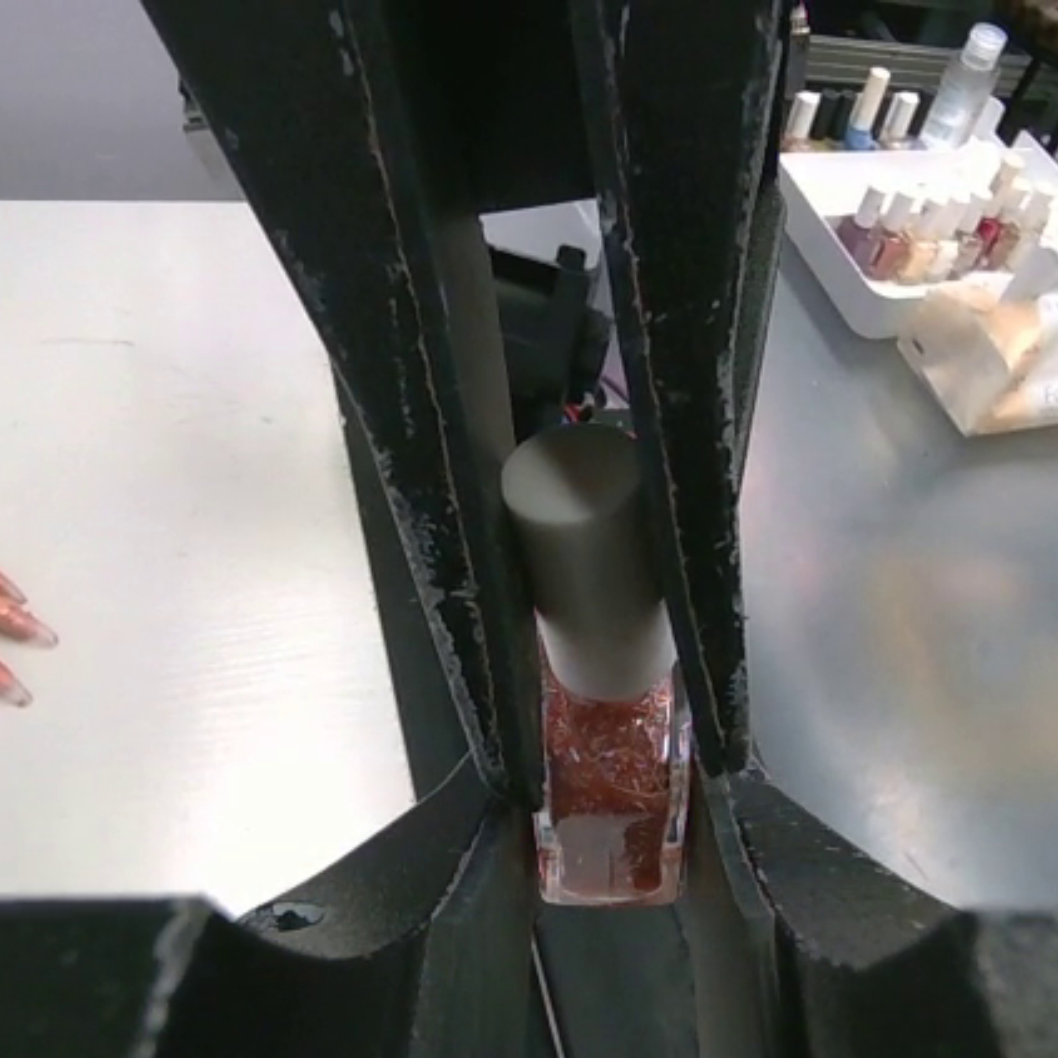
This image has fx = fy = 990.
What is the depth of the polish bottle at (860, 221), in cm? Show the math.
True size ~ 4.6 cm
Opposite edges: (855, 258), (865, 191)
Apparent size = sqrt((865 - 855)**2 + (258 - 191)**2) = 68 px
Distance from the camera = focal length * true size / apparent size = 990 * 4.6 / 68 = 67.0 cm
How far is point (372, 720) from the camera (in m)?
0.461
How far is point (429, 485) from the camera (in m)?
0.092
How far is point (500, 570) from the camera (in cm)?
9.9
